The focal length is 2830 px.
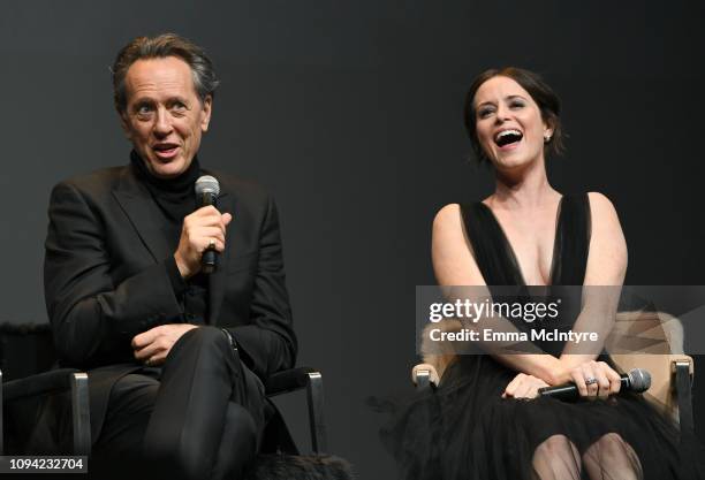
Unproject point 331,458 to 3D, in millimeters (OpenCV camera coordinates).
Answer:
(-45, 461, 5961)

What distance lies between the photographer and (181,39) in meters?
6.90

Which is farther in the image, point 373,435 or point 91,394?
point 373,435

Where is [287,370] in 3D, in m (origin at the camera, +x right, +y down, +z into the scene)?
(-0.15, 0.31, 6.69)

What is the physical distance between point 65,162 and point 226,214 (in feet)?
6.93

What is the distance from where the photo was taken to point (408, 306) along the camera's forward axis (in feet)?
29.2

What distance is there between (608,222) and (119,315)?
54.6 inches

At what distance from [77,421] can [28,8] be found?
2.67 metres

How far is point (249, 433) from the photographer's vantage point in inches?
227

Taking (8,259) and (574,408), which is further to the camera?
(8,259)

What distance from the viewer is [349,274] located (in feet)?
29.2

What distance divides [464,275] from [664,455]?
0.88m

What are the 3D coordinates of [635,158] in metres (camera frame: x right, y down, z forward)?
(0.90, -0.26, 9.05)

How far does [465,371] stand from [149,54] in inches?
42.1

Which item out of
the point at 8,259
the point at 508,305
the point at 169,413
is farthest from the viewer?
the point at 8,259

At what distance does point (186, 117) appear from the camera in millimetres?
6750

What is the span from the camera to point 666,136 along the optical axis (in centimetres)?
911

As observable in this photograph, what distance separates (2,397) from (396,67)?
115 inches

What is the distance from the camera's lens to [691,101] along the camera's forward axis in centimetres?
911

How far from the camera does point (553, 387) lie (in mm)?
6289

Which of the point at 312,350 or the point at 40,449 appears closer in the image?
the point at 40,449

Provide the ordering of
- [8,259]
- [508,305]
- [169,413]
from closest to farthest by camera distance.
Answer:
1. [169,413]
2. [508,305]
3. [8,259]

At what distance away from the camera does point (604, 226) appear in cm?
695
